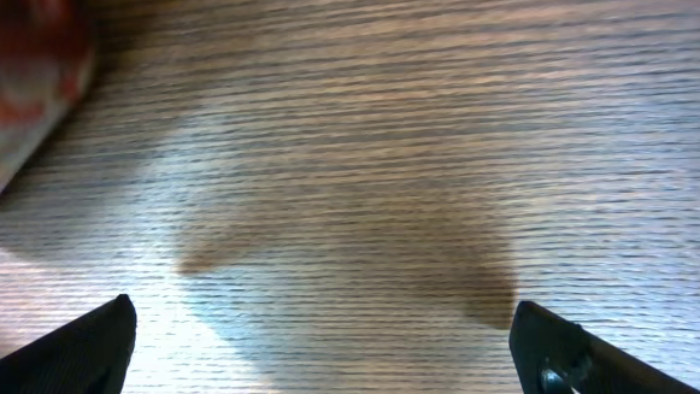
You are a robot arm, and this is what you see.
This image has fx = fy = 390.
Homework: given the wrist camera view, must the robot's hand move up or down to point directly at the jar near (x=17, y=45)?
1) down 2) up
2
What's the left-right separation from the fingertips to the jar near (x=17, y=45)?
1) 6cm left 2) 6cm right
1
